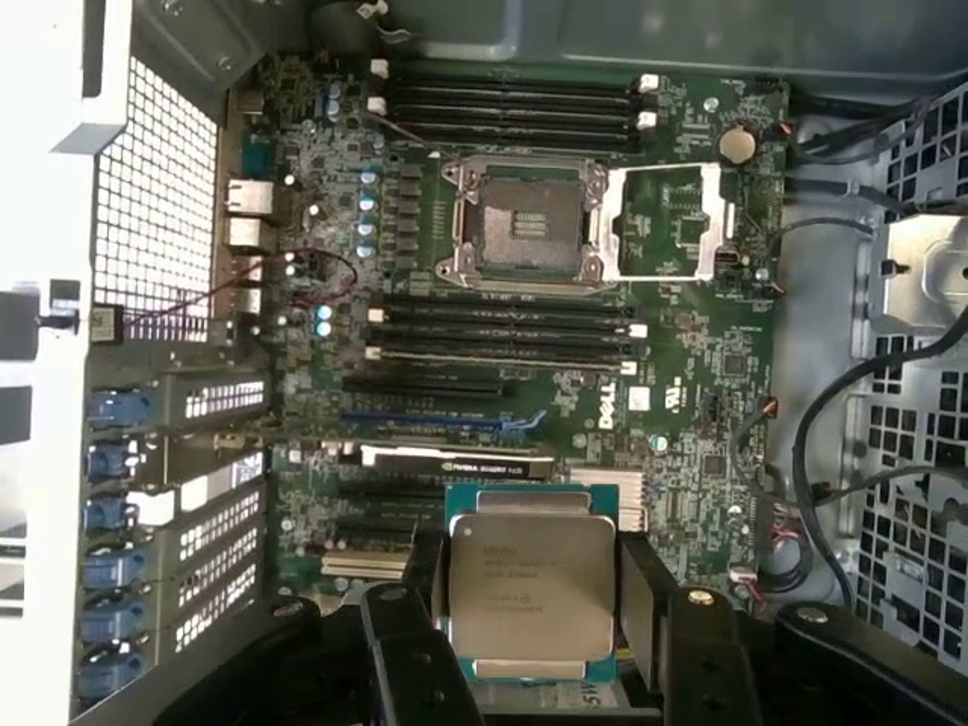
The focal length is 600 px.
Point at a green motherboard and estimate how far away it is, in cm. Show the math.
Location: (536, 294)
Edges: (274, 329), (771, 346)
Apparent size = sqrt((771 - 274)**2 + (346 - 329)**2) = 497 px
True size ~ 28.5 cm
Distance = focal length * true size / apparent size = 600 * 28.5 / 497 = 34.4 cm
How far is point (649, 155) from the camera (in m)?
0.34
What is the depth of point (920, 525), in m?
0.30
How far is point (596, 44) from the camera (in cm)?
31.6
